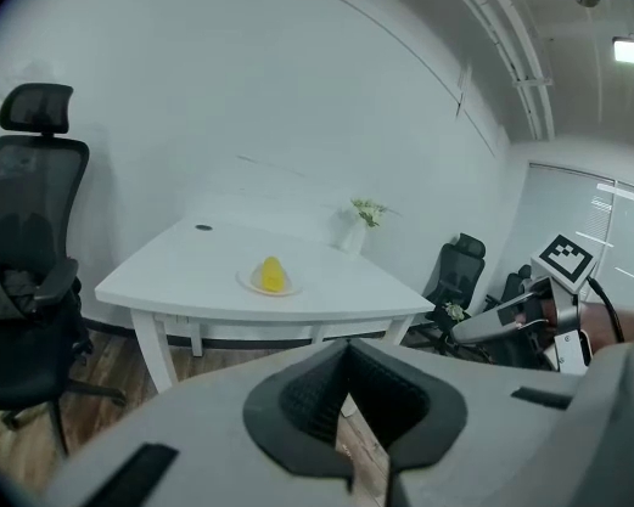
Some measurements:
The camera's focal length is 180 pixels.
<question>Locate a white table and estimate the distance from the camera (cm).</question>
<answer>(329, 300), 46.1 cm</answer>
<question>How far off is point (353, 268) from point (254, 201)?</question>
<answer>56.0 cm</answer>
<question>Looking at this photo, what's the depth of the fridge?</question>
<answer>Not in this picture</answer>
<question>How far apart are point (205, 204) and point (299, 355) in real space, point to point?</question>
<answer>90.7 cm</answer>
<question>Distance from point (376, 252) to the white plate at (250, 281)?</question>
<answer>96.3 cm</answer>
